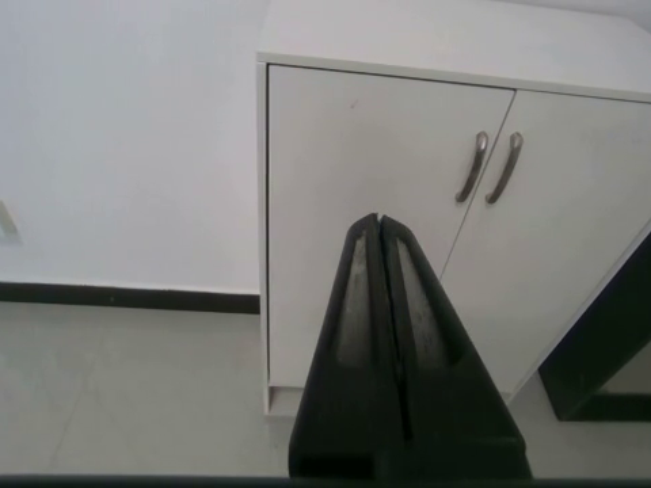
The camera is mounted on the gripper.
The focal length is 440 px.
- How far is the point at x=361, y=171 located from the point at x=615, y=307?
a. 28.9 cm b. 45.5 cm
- b
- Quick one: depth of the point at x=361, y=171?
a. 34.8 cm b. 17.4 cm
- a
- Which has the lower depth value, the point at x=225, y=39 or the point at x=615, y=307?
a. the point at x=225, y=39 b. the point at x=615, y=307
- a
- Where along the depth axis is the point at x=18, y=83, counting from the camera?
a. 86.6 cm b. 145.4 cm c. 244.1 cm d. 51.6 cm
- d
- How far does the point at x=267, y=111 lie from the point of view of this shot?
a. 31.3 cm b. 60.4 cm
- a
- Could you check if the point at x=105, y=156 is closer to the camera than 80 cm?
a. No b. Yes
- b
